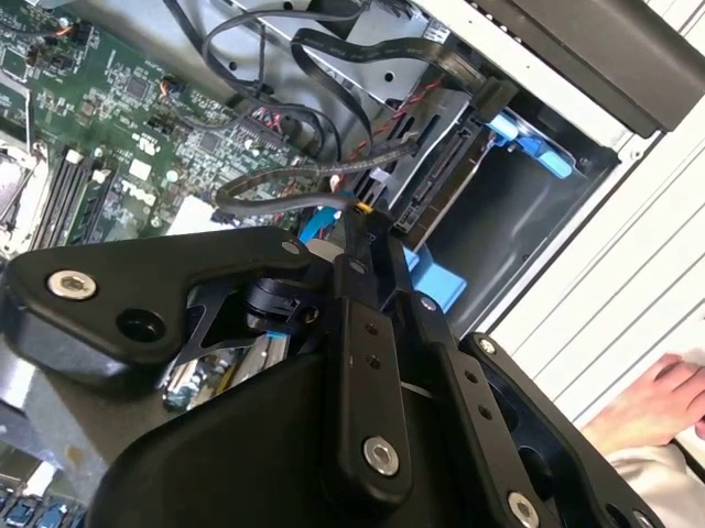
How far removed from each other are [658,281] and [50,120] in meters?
0.516

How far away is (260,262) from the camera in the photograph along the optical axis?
10.4cm

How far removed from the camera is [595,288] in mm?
392

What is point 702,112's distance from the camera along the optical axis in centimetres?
32.7

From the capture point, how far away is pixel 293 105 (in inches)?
12.06

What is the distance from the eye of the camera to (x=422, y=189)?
0.204 metres

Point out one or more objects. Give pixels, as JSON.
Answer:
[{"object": "black disk wire", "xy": [275, 205]}]

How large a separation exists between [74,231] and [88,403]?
0.318 meters

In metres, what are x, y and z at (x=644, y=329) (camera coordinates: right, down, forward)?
(0.282, 0.065, 0.414)

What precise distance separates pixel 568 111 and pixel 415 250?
3.48 inches

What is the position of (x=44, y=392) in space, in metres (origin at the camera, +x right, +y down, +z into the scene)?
(-0.045, 0.019, 0.063)

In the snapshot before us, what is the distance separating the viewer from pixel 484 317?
21.9 cm

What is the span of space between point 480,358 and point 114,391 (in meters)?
0.084

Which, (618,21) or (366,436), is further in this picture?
(618,21)

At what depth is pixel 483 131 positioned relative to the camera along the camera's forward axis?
0.193 metres

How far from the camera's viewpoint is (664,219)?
1.192ft

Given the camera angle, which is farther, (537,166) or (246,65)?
(246,65)

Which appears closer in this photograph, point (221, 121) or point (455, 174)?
point (455, 174)
